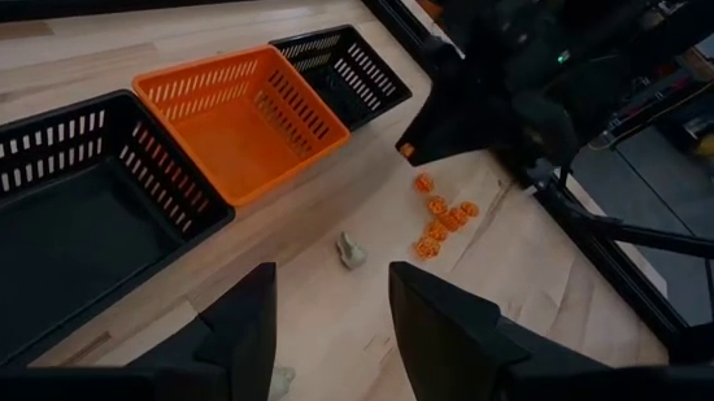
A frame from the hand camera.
Q1. how much further does the gripper need to advance to be level with the black basket at (43, 210)
Measure in centimeters. Format: JSON
A1. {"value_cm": 14.9}

Q2. Robot, how far forward along the approach axis is the orange basket at (253, 126) from your fingertips (centimeters)? Format: JSON
A2. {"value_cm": 30.4}

Q3. If you want to line up with the black basket at (43, 210), is it a left or a right move? Format: JSON
A3. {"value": "left"}

